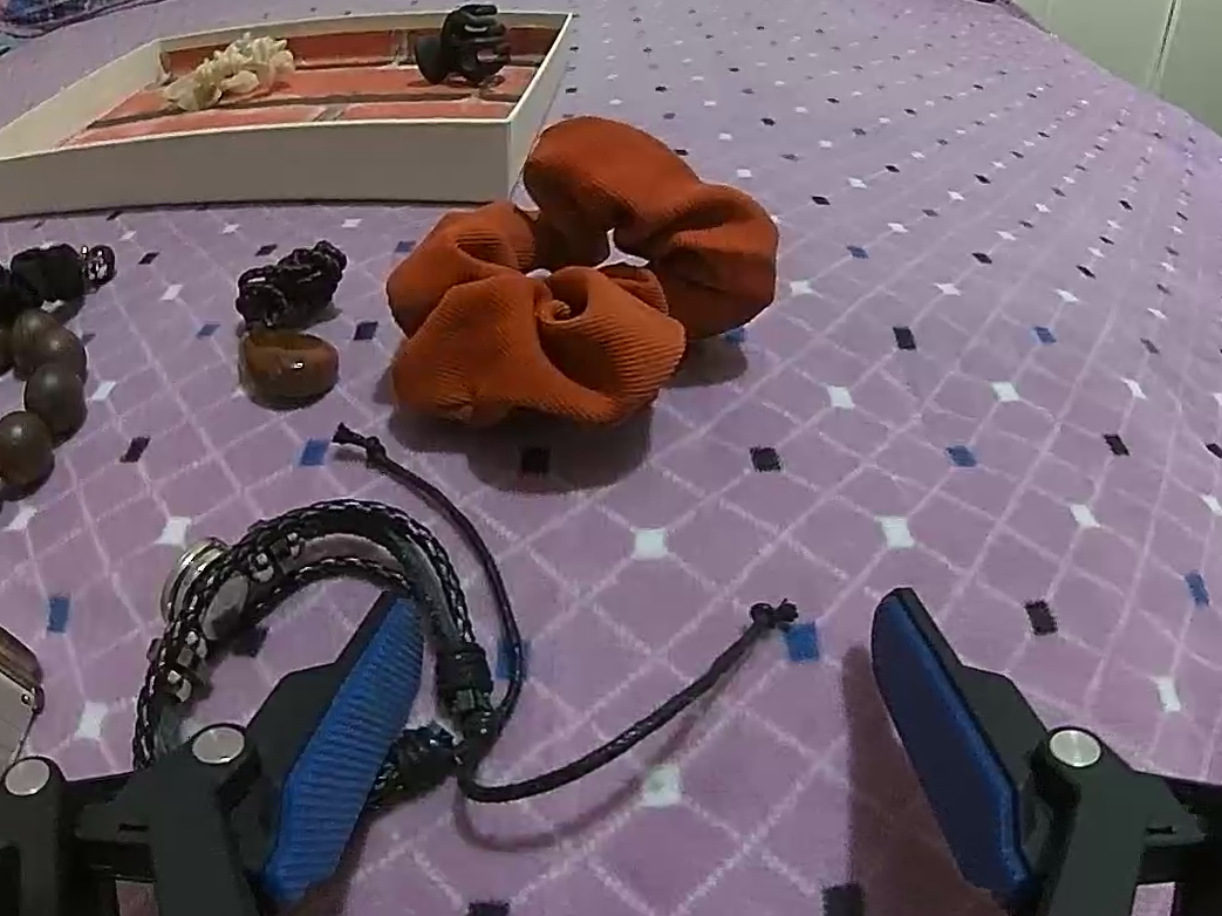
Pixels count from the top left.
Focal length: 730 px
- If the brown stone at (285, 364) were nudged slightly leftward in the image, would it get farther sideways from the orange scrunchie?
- Yes.
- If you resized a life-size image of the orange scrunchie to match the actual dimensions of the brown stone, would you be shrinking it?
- Yes.
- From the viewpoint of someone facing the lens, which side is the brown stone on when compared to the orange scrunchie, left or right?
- Right.
